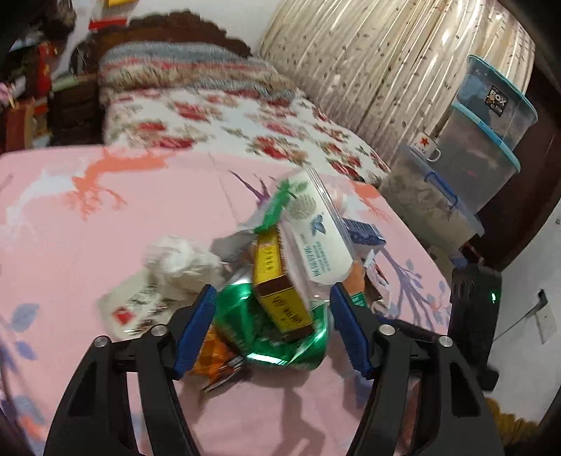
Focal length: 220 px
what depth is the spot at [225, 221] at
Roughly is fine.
0.28 m
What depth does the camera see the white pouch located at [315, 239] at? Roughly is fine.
0.20 m
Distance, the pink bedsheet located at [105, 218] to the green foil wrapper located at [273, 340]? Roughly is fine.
0.23 m
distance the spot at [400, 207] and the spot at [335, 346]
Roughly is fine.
0.71 m
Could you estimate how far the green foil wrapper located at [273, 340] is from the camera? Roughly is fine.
0.15 m
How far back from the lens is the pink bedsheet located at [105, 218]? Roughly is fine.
0.20 m
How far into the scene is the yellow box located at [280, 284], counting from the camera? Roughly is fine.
0.13 m
